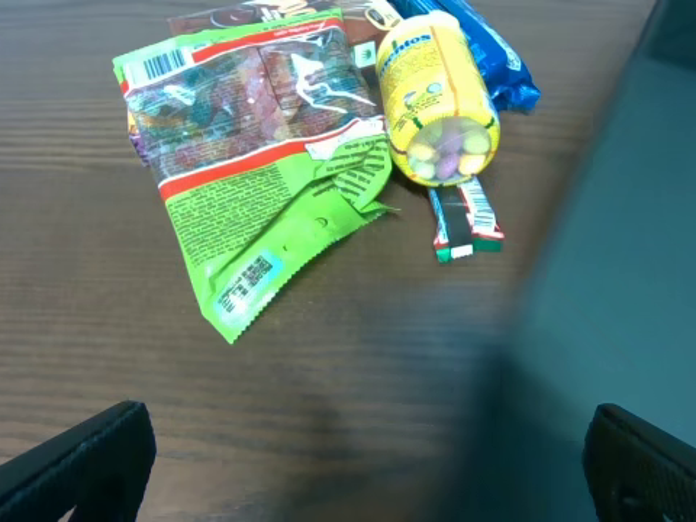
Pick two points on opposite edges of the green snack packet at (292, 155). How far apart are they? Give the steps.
Physical size ≈ 12.2 cm
Opposite edges: (166, 202), (381, 123)
Apparent size = √((381 - 166)² + (202 - 123)²) = 229 px
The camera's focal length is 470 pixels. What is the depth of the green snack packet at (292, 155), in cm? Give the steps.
Depth = focal length · physical size / apparent size = 470 · 12.2 / 229 = 25.0 cm
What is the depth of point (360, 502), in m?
0.187
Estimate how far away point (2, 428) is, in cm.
20.6
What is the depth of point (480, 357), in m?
0.223
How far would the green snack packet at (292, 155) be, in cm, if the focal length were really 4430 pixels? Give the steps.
Depth = focal length · physical size / apparent size = 4430 · 12.2 / 229 = 236.0 cm
